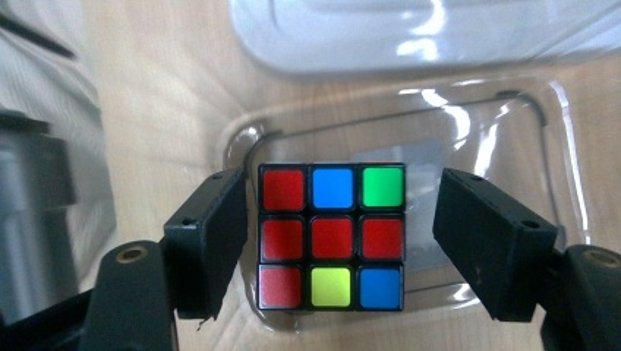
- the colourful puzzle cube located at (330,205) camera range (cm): 10.8
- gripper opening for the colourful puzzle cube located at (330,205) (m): 0.048
